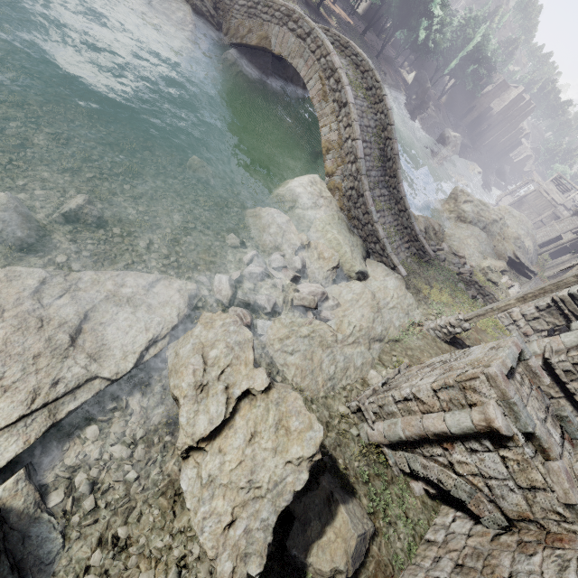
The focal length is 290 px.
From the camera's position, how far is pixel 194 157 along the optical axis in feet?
36.3

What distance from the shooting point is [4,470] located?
13.7 ft

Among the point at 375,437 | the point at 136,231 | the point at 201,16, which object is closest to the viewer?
the point at 375,437

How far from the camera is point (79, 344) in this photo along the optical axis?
5406mm

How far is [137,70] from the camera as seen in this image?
40.6 feet

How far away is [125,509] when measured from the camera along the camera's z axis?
4.57m

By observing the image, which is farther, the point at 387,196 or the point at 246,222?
the point at 387,196

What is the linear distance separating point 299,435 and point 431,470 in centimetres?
354

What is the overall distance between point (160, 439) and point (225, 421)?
1.74 m

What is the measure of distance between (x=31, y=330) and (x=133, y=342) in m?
1.63

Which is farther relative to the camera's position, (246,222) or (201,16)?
(201,16)

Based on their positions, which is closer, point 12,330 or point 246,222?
point 12,330

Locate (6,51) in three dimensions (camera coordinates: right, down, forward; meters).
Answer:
(-9.10, -7.67, 9.32)

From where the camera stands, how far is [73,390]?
4.96m

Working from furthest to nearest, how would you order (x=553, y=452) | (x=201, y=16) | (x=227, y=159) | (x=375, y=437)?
(x=201, y=16) → (x=227, y=159) → (x=375, y=437) → (x=553, y=452)

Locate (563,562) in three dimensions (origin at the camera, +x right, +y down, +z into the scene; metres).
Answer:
(4.03, 4.02, 4.25)

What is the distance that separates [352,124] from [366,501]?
12940mm

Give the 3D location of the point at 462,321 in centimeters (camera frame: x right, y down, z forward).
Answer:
(616, 117, 1023)

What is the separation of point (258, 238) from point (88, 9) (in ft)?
40.9

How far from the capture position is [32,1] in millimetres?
10773

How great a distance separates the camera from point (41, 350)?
497cm

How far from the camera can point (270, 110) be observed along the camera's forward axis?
17391mm

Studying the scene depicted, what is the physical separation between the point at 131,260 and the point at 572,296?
54.7ft
